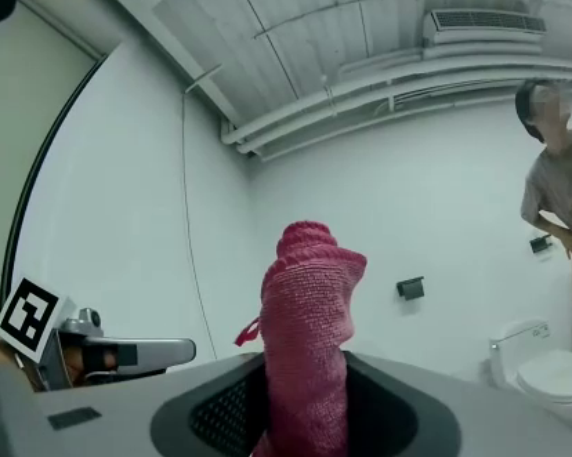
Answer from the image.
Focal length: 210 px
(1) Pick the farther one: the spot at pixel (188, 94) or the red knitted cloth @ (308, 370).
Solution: The spot at pixel (188, 94).
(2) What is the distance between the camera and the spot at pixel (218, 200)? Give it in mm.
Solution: 1570mm.
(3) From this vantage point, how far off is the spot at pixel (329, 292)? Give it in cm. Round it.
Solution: 8cm.
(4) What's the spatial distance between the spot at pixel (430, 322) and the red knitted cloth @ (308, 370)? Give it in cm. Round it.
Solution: 155cm.
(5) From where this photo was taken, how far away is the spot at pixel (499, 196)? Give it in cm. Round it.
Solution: 118cm.
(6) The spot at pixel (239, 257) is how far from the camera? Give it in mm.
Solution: 1555mm.
